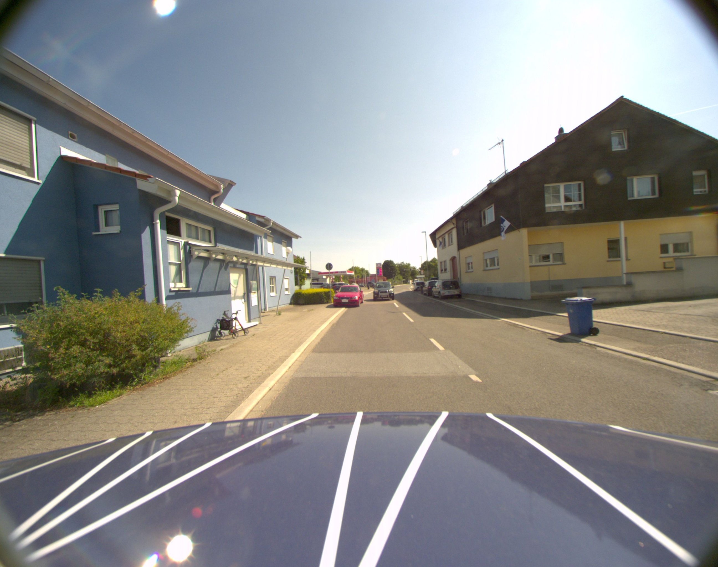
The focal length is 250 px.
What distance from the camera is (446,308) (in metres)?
14.9

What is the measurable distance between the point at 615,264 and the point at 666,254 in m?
2.70

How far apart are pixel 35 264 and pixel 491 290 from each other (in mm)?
20578

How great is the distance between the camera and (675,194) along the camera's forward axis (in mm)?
13734

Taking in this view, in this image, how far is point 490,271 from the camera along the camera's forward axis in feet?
60.4

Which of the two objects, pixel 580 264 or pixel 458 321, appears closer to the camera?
pixel 458 321

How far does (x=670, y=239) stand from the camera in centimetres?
1448

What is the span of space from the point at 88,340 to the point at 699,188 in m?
26.5

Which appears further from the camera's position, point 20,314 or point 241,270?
point 241,270

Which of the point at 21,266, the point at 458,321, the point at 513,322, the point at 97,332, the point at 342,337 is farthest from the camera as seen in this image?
the point at 458,321

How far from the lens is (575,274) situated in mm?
15394

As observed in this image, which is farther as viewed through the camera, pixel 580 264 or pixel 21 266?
pixel 580 264

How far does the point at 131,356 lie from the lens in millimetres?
4189

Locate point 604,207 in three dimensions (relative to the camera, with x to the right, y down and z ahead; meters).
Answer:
(13.58, -4.36, 14.03)

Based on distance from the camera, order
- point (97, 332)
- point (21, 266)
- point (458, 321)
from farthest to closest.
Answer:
point (458, 321) > point (21, 266) > point (97, 332)

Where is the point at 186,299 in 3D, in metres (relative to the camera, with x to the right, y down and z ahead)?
(-4.59, 0.36, 6.66)

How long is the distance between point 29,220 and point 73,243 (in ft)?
2.40

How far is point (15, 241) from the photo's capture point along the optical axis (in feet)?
15.2

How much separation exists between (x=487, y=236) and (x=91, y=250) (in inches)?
787

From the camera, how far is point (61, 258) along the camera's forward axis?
5281 millimetres

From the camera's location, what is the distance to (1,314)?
4.55m

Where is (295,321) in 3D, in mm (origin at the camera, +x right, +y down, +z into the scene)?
(-2947, 1608, 11473)

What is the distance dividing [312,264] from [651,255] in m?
33.4
